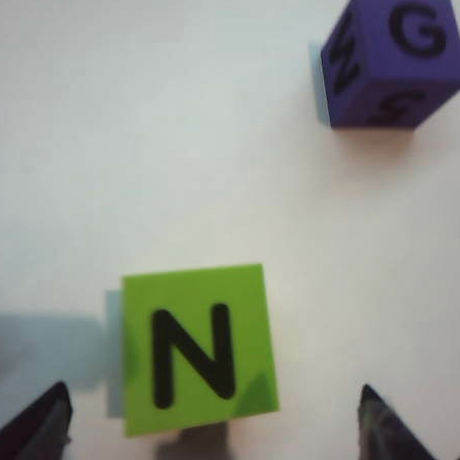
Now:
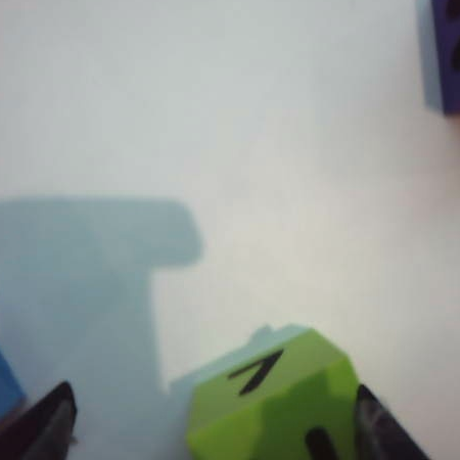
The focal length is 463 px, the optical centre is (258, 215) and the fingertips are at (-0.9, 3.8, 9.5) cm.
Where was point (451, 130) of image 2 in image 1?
[335, 138]
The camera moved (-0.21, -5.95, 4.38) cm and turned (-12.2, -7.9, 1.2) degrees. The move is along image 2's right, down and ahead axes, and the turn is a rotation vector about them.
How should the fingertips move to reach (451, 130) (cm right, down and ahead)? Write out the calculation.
In image 1: (335, 138)
Lens distortion: small
Without the rotation = (335, 138) rotated by (12.2, 7.9, -1.2) degrees = (407, 24)
Parallax in y = 24 - 130 = -106 px
Pixels from centre = 24 - 215 = -191 px
Depth = (focal length × move down - pixels from centre × move ahead) / parallax = (463 × (-5.95) - (-191) × 4.38) / (-106) = (-2754.85 - (-836.58)) / (-106) = -1918.27 / (-106) = 18.1 cm
Right of the camera = (x - centre x) × depth / focal length = (451 - 258) × 18.1 / 463 = 7.5 cm
Down from the camera = (y - centre y) × depth / focal length = (130 - 215) × 18.1 / 463 = -3.3 cm
From the fingertips = (right, down, depth) - fingertips = (7.5, -3.3, 18.1) - (-0.9, 3.8, 9.5) = (8.4, -7.1, 8.6) cm
Would closing now pinch that exact spot? no
